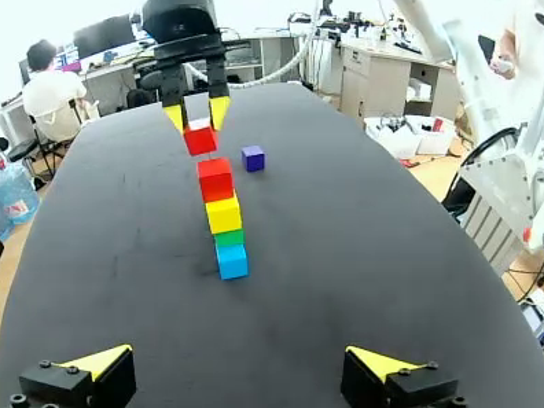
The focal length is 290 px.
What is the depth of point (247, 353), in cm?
26.3
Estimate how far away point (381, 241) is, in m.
0.344
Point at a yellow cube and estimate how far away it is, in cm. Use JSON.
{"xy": [225, 219], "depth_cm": 27.7}
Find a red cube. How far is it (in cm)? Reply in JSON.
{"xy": [216, 176], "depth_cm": 26.0}
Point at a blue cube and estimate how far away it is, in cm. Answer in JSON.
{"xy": [231, 256], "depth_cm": 30.8}
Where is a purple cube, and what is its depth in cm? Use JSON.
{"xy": [253, 155], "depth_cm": 44.8}
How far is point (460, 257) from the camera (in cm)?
31.1
